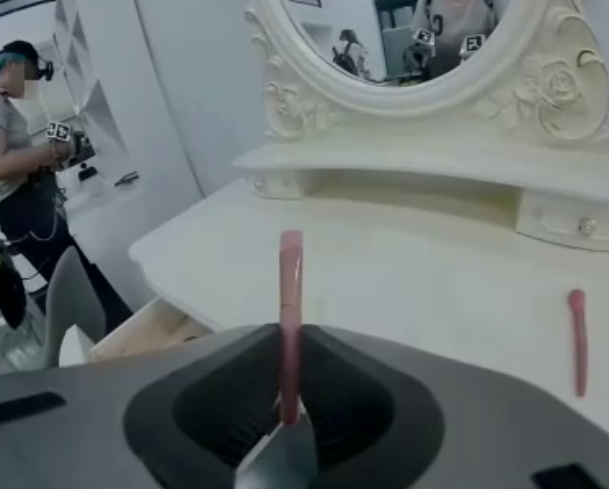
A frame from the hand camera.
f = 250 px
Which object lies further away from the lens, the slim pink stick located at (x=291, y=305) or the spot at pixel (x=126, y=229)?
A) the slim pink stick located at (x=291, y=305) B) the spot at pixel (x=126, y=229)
B)
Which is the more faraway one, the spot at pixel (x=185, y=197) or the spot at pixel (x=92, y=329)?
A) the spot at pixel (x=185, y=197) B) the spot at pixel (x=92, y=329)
A)
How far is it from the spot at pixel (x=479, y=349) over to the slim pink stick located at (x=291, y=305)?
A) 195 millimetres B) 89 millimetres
A)
